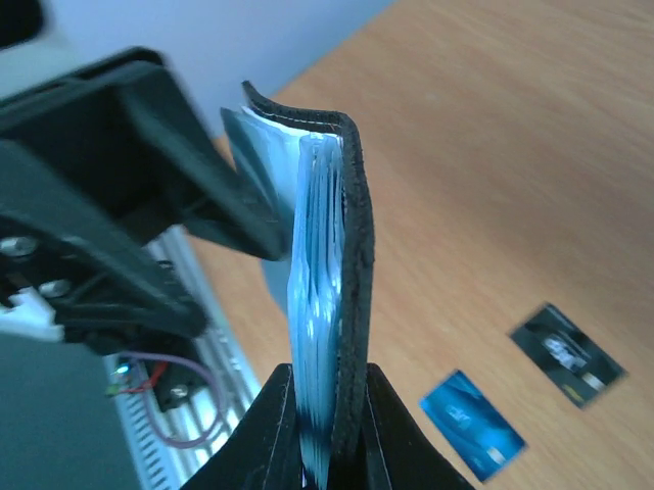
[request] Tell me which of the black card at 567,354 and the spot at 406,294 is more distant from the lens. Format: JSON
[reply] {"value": "spot at 406,294"}
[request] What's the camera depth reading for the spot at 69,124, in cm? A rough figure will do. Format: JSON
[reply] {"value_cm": 13}
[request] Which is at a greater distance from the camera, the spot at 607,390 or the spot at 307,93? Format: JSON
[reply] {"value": "spot at 307,93"}
